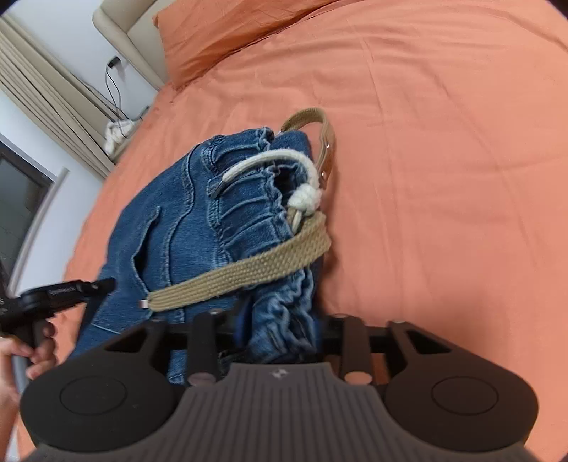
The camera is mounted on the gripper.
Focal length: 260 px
> Find the difference in distance from the camera, the spot at (x=92, y=182) versus the tan belt at (x=249, y=267). Use a full sentence.
Depth-wise, the spot at (x=92, y=182) exceeds the tan belt at (x=249, y=267) by 1188 mm.
> Find the difference in distance from the camera, the spot at (x=171, y=118) versus the spot at (x=451, y=267). Use a full sentence.
Depth-wise, the spot at (x=171, y=118) exceeds the spot at (x=451, y=267) by 456 mm.
> Find the difference in distance from the camera, the spot at (x=376, y=119) versus the spot at (x=446, y=271). Use a full sentence.
Depth-wise, the spot at (x=376, y=119) exceeds the spot at (x=446, y=271) by 76 mm.
> Distance, the spot at (x=92, y=182) to the tan belt at (x=249, y=267)? Use a full sentence.
The real-world distance between the spot at (x=92, y=182) and the tan belt at (x=249, y=267) is approximately 1711 mm.
> How far into the scene is the spot at (x=470, y=294), counting from the camera? Use a full sentence.
The spot at (x=470, y=294) appears at a camera distance of 101 mm.
